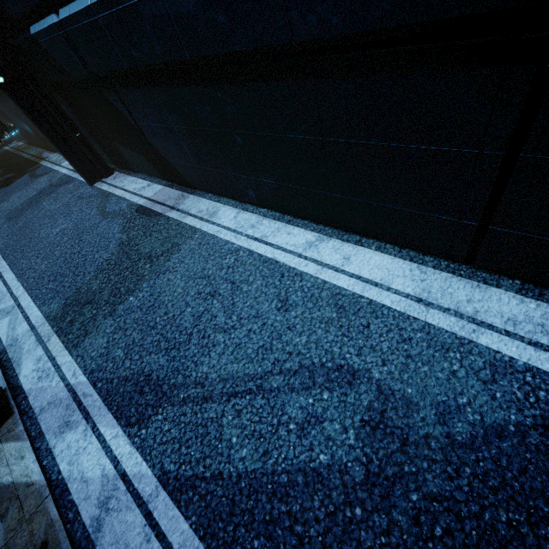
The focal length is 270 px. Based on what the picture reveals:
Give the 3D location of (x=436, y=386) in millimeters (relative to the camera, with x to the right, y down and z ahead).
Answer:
(1496, 1035, 2539)

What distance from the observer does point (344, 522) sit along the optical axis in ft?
7.05

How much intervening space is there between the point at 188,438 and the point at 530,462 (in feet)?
9.68

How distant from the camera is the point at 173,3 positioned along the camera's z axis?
270cm

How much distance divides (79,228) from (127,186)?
1590 millimetres

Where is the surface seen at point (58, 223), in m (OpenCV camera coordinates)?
(-5.43, -1.28, 6.91)

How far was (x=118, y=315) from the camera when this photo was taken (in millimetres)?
4273

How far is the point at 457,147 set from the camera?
91.3 inches

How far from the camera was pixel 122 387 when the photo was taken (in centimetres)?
346

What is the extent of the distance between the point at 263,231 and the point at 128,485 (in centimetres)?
359

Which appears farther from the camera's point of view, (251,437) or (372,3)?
(251,437)

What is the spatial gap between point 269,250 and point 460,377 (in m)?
2.81

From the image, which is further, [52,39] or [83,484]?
[52,39]

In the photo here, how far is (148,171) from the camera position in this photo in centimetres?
692

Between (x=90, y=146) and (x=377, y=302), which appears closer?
(x=377, y=302)

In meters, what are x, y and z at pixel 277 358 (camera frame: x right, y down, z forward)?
(0.03, 0.95, 3.13)

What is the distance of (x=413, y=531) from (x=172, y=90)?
5595 mm

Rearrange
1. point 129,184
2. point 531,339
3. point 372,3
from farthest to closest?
point 129,184 → point 531,339 → point 372,3

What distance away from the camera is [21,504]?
290 centimetres

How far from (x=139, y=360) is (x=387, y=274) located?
3400 millimetres

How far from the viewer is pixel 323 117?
9.39 ft

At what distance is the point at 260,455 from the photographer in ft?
8.48

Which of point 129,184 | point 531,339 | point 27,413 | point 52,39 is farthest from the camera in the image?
point 129,184
